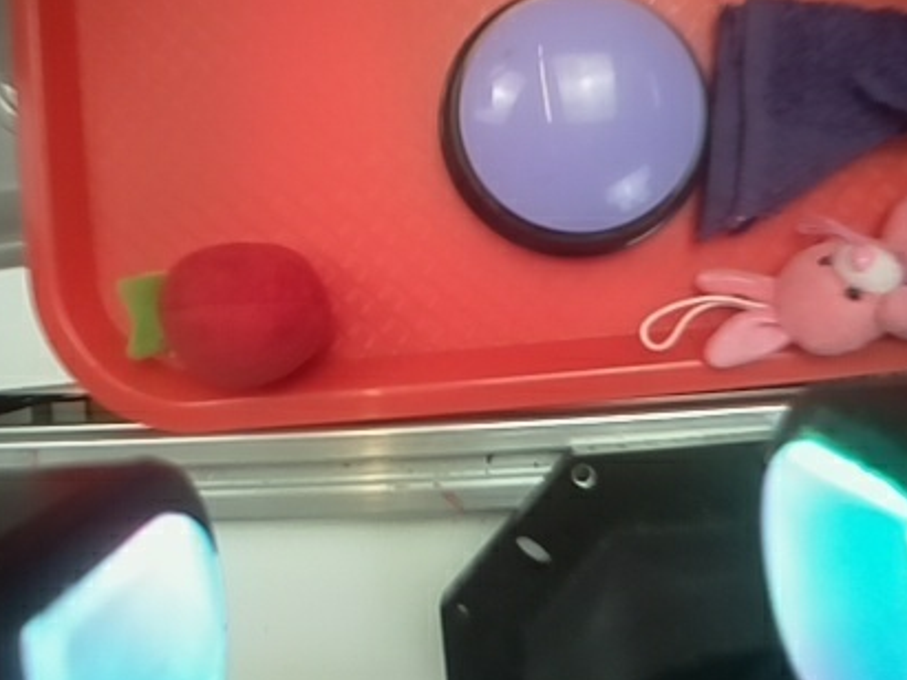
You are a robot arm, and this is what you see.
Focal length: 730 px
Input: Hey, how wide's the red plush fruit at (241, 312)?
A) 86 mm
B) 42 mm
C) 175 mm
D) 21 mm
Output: B) 42 mm
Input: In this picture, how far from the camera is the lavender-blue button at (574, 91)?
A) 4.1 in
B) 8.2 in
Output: B) 8.2 in
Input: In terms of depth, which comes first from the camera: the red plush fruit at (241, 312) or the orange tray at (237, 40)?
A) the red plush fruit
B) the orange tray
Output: A) the red plush fruit
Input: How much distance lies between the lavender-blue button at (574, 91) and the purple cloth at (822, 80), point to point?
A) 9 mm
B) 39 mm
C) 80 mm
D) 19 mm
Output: C) 80 mm
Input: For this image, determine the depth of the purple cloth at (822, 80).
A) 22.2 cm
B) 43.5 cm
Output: A) 22.2 cm
